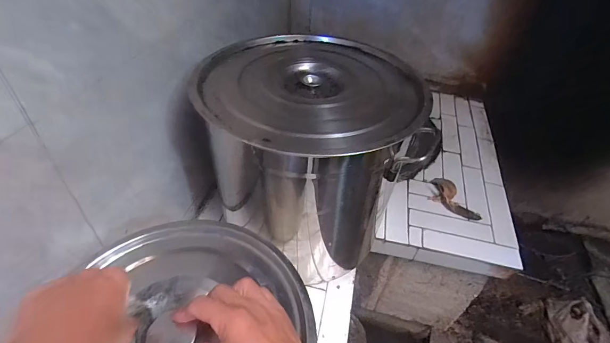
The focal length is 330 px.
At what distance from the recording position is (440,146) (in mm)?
1142

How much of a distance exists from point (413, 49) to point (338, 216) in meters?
0.989

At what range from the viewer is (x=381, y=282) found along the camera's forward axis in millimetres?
1041

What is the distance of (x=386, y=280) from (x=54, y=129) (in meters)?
0.924

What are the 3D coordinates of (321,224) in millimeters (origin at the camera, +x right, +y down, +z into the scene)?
(34, 110, 683)

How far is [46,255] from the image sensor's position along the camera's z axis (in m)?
0.434

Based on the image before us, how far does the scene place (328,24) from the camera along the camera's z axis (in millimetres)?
1392

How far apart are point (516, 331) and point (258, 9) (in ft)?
5.102

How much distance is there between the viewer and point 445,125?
1.261 m

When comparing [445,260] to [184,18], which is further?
[445,260]

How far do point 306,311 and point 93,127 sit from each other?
1.257 ft

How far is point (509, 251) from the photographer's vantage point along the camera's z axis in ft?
2.755

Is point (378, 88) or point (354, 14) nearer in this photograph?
point (378, 88)

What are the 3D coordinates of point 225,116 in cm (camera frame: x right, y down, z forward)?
(-12.8, -8.7, 52.6)

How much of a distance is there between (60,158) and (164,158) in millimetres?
247

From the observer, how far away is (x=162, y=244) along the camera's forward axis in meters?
0.449

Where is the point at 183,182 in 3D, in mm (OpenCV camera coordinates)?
(-284, 25, 766)

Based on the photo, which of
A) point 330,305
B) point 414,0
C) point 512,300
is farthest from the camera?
point 512,300

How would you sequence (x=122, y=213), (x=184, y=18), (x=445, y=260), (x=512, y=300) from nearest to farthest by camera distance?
(x=122, y=213) < (x=184, y=18) < (x=445, y=260) < (x=512, y=300)

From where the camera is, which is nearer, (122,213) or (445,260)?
(122,213)

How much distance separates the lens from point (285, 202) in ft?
2.025

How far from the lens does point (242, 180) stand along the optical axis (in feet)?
2.020

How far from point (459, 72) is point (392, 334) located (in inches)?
43.82
